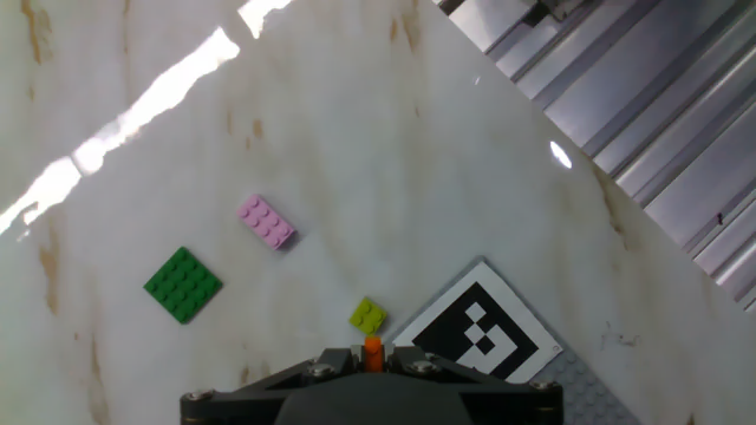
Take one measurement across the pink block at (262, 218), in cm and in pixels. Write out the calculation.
Real size ≈ 3.0 cm
Endpoints: (246, 203), (284, 240)
Size in pixels = sqrt((284 - 246)^2 + (240 - 203)^2) = 53 px
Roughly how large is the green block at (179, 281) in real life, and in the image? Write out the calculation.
Real size ≈ 3.3 cm
Endpoints: (163, 266), (204, 306)
Size in pixels = sqrt((204 - 163)^2 + (306 - 266)^2) = 57 px
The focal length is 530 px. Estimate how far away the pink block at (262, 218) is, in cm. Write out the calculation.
Distance from the camera = focal length * real size / size in pixels = 530 * 3.0 / 53 = 30.0 cm
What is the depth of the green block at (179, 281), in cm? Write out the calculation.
Distance from the camera = focal length * real size / size in pixels = 530 * 3.3 / 57 = 30.7 cm
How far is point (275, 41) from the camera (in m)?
0.316
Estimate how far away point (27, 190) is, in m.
0.316
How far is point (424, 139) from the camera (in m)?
0.310
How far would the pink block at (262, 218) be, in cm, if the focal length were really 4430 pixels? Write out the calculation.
Distance from the camera = focal length * real size / size in pixels = 4430 * 3.0 / 53 = 250.8 cm
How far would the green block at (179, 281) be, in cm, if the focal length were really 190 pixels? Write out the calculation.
Distance from the camera = focal length * real size / size in pixels = 190 * 3.3 / 57 = 11.0 cm
